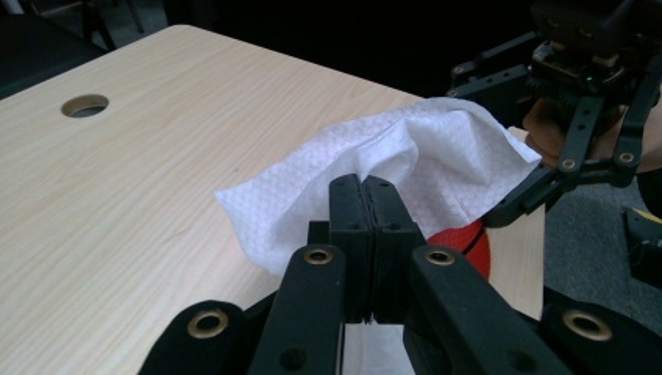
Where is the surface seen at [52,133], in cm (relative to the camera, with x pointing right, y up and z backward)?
(-30.3, 5.9, -36.5)

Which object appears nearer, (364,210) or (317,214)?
(364,210)

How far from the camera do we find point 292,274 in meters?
0.066

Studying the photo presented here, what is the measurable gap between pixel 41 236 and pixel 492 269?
382mm

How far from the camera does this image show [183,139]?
1.230 feet

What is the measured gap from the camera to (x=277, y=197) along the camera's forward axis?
5.82 inches

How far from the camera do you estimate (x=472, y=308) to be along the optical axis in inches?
2.22

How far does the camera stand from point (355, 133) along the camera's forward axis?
14.7 centimetres

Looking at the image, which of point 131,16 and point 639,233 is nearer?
point 639,233

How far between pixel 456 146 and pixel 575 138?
95mm

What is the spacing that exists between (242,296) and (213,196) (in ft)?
0.359

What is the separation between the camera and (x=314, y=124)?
0.415 metres

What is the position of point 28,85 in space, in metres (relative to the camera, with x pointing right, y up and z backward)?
(-0.702, 0.238, -0.781)

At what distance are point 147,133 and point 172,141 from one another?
32 mm

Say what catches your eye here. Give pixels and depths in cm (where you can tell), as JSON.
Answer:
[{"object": "ball", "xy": [469, 241]}, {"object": "white wipe", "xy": [391, 164], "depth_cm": 12.4}]

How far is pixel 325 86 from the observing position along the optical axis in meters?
0.478

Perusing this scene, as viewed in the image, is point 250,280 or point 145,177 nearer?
point 250,280

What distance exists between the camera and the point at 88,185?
320 millimetres
